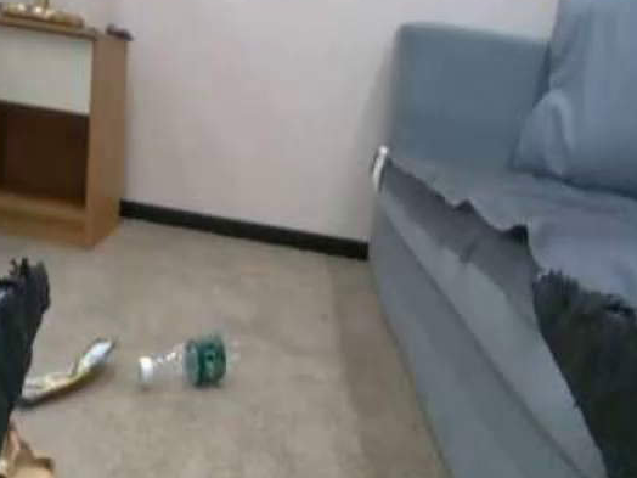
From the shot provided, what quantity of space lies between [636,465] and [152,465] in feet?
2.532

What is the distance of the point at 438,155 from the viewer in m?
1.832

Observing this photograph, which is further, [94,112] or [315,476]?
[94,112]

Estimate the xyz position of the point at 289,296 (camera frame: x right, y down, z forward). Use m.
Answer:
(-0.080, 0.113, 1.542)

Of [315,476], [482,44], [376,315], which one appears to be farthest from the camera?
[482,44]

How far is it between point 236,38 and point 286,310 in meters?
0.798

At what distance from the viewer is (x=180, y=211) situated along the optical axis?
1962 mm

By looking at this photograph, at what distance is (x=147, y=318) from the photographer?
4.081 feet

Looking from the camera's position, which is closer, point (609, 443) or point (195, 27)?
point (609, 443)

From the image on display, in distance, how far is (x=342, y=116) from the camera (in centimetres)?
196.3

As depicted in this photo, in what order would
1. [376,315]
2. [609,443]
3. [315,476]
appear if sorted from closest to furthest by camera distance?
[609,443] < [315,476] < [376,315]

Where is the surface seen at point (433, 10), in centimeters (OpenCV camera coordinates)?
(34.6, -53.1, 193.9)

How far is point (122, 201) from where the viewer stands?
6.351ft

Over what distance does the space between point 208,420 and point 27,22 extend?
1033 mm

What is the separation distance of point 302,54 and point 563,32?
0.749 m

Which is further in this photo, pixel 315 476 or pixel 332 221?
pixel 332 221

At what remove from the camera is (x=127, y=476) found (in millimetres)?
755

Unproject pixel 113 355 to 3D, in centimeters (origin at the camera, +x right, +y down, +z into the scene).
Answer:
(-38.1, 16.2, 105.0)

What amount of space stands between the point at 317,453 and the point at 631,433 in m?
0.839

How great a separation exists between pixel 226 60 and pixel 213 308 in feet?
2.583

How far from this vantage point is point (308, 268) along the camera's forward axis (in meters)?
1.801

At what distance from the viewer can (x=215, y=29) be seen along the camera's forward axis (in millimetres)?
1909

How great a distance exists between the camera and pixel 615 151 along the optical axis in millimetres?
1452
